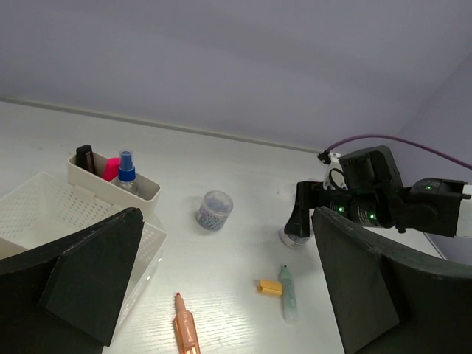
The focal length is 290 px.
tool tip to the orange highlighter, distance please
[centimeters]
=> about 32.0 centimetres
Robot, is the pale green marker under 30 centimetres from your finger tips? Write 1 for yes and 0 for no.
=> 0
